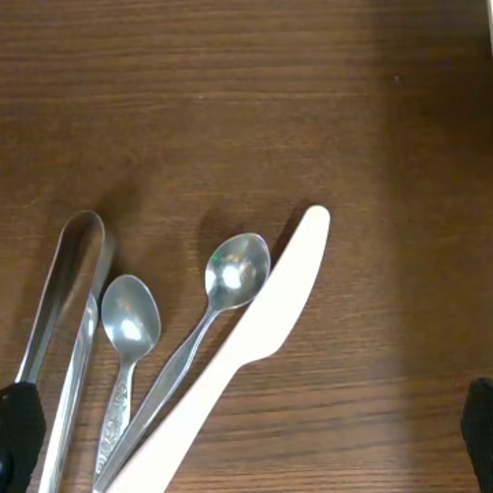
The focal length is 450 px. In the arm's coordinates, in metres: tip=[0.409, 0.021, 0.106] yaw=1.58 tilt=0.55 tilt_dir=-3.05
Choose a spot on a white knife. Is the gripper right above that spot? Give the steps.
White knife: pixel (259, 334)
Spot straight below the gripper: (264, 343)
Error right in the image: about -0.003 m
Error up in the image: about 0.004 m
Image right, in the arm's axes = (cos(yaw), sin(yaw)) = (cos(1.58), sin(1.58)) = (-0.009, 1.000)
Image up, in the arm's axes = (-sin(yaw), cos(yaw)) = (-1.000, -0.009)
Move = error right * image right + error up * image up = -0.003 * (-0.009, 1.000) + 0.004 * (-1.000, -0.009) = (-0.004, -0.003) m
Target = tip + move = (0.409, 0.021) + (-0.004, -0.003) = (0.405, 0.018) m
Length of the move = sqrt((-0.004)^2 + (-0.003)^2) = 0.005 m
Lined up (within 0.02 m)? 0.005 < 0.02, so yes
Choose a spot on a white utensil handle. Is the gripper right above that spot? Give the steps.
White utensil handle: pixel (149, 470)
Spot straight below the gripper: (264, 343)
Error right in the image: about -0.053 m
Error up in the image: about -0.059 m
Image right, in the arm's axes = (cos(yaw), sin(yaw)) = (cos(1.58), sin(1.58)) = (-0.009, 1.000)
Image up, in the arm's axes = (-sin(yaw), cos(yaw)) = (-1.000, -0.009)
Move = error right * image right + error up * image up = -0.053 * (-0.009, 1.000) + (-0.059) * (-1.000, -0.009) = (0.059, -0.052) m
Target = tip + move = (0.409, 0.021) + (0.059, -0.052) = (0.468, -0.031) m
Length of the move = sqrt(0.059^2 + (-0.052)^2) = 0.079 m
Lined up (within 0.02 m)? 0.079 >= 0.02, so no
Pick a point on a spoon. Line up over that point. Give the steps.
Spoon: pixel (128, 310)
Spot straight below the gripper: (264, 343)
Error right in the image: about -0.060 m
Error up in the image: about 0.015 m
Image right, in the arm's axes = (cos(yaw), sin(yaw)) = (cos(1.58), sin(1.58)) = (-0.009, 1.000)
Image up, in the arm's axes = (-sin(yaw), cos(yaw)) = (-1.000, -0.009)
Move = error right * image right + error up * image up = -0.060 * (-0.009, 1.000) + 0.015 * (-1.000, -0.009) = (-0.014, -0.060) m
Target = tip + move = (0.409, 0.021) + (-0.014, -0.060) = (0.395, -0.039) m
Length of the move = sqrt((-0.014)^2 + (-0.060)^2) = 0.062 m
Lined up before the move (within 0.02 m)? 0.062 >= 0.02, so no
